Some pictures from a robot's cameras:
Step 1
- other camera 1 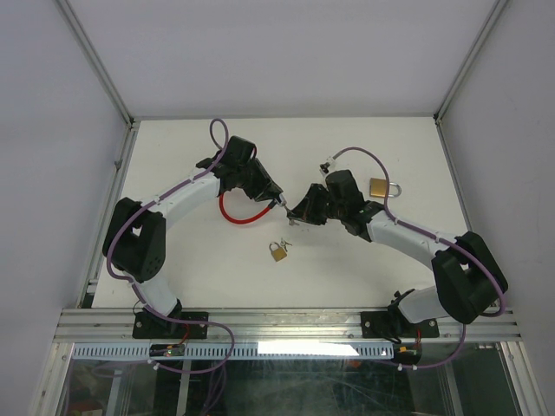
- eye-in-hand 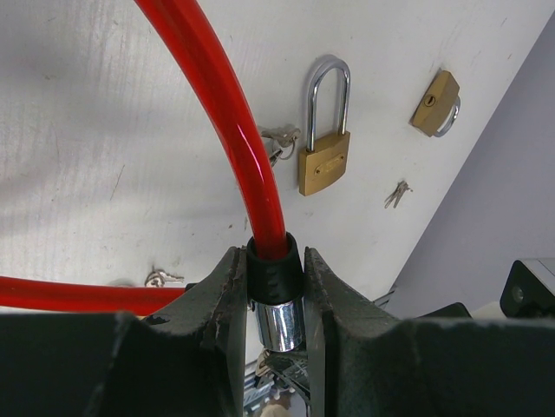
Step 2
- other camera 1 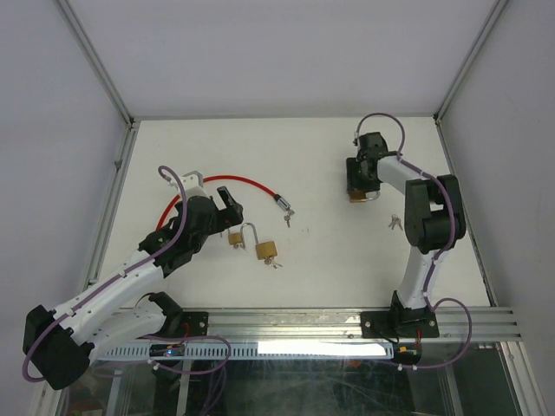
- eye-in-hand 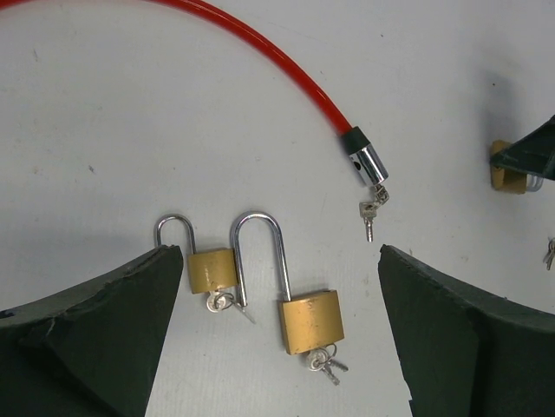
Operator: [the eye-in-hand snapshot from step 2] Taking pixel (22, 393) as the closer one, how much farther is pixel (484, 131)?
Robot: 0.385 m
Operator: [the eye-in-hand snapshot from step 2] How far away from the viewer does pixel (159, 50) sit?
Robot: 0.284 m
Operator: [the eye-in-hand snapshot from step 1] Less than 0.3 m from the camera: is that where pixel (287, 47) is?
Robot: Yes
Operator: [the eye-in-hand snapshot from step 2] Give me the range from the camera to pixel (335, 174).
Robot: 0.343 m
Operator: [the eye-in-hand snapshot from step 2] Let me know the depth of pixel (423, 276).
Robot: 0.104 m
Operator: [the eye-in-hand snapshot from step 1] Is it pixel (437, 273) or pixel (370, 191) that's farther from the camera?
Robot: Pixel (437, 273)
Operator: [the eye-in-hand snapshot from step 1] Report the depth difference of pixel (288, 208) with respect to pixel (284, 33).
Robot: 0.108 m
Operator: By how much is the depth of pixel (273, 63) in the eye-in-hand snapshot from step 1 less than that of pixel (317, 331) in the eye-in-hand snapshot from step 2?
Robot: 0.068 m
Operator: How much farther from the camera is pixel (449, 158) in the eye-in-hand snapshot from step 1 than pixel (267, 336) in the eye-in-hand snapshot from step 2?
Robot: 0.250 m
